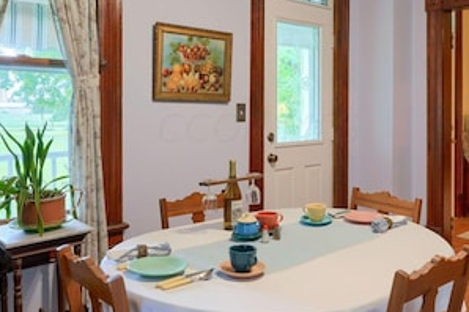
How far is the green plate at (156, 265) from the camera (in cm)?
157.7
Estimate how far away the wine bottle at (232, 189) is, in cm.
212.7
